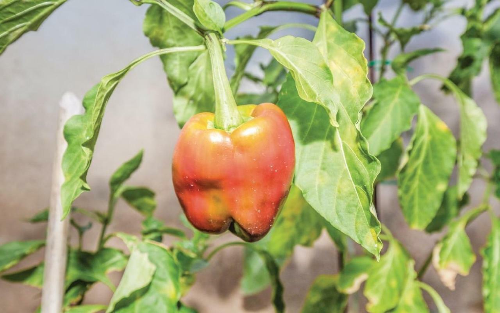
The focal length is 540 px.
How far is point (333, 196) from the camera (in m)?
0.35
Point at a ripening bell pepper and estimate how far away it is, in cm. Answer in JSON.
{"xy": [235, 171], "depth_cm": 33.2}
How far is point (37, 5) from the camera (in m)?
0.37
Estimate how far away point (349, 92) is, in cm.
36.0
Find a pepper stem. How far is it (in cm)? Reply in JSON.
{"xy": [222, 88], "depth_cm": 34.7}
